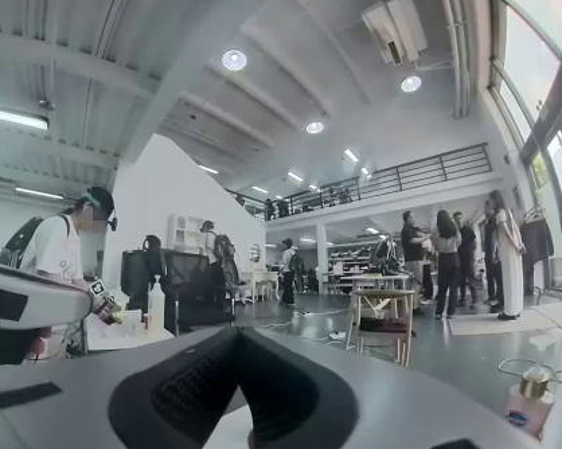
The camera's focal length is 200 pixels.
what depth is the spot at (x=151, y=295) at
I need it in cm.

87.1 centimeters

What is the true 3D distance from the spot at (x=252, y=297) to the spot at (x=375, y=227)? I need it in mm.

4553 millimeters

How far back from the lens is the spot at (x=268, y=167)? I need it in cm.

818.8 centimeters

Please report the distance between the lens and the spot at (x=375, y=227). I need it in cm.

658.3 centimeters

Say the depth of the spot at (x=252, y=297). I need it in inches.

186.2 inches

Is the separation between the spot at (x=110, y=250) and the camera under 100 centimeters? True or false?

False

